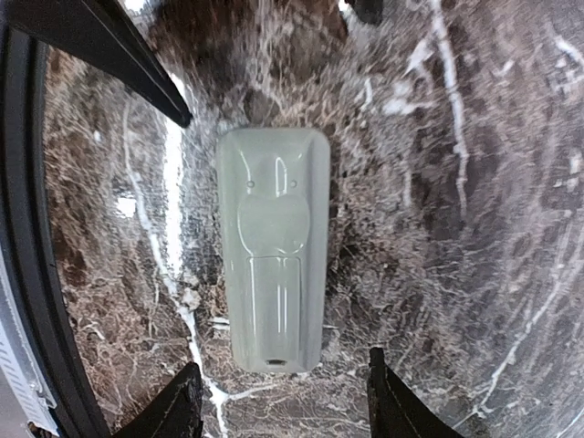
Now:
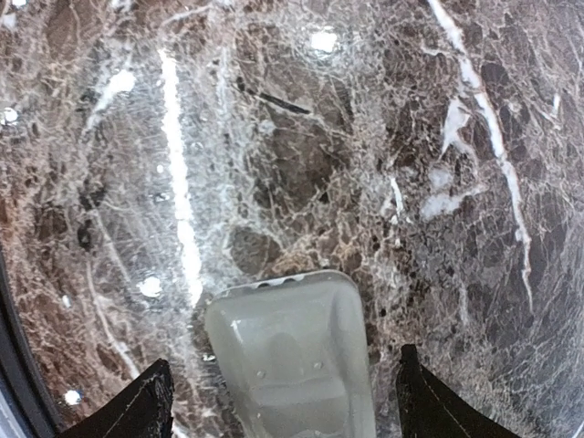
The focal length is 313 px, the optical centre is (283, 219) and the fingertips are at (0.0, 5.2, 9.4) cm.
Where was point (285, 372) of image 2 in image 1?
[268, 185]
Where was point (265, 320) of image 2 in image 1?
[262, 146]
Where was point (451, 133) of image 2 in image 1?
[415, 61]
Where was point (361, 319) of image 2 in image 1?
[328, 166]
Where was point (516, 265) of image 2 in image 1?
[453, 172]
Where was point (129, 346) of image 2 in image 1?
[142, 176]
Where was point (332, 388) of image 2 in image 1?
[300, 207]
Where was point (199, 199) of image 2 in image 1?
[230, 66]
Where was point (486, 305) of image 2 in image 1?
[425, 195]
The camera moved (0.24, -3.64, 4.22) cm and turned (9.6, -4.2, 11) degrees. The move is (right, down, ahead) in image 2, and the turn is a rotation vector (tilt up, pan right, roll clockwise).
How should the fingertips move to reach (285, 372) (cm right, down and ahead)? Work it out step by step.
Match in image 1: (268, 185)
Lens distortion: too large to triangulate
Depth ≈ 8.6 cm
Right of the camera ≈ 0.1 cm
Down from the camera ≈ 4.5 cm
Offset = (right, down, depth) - fingertips = (0.1, 4.5, 8.6) - (0.0, 5.2, 9.4) = (0.1, -0.7, -0.8) cm
Would the fingertips close on that exact spot? yes
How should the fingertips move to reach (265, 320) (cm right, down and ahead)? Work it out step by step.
Match in image 1: (262, 146)
Lens distortion: small
Corrected for the turn = (262, 146) rotated by (-9.6, 4.2, -11) degrees = (277, 203)
Disparity in y = 203 - 320 = -117 px
Pixels from centre = 203 - 219 = -16 px
Depth = (focal length × move down - pixels from centre × move ahead) / disparity = (313 × (-3.64) - (-16) × 4.22) / (-117) = (-1139.32 - (-67.52)) / (-117) = -1071.8 / (-117) = 9.2 cm
Right of the camera ≈ -0.5 cm
Down from the camera ≈ 3.1 cm
Offset = (right, down, depth) - fingertips = (-0.5, 3.1, 9.2) - (0.0, 5.2, 9.4) = (-0.5, -2.1, -0.2) cm
Would the fingertips close on that exact spot? no
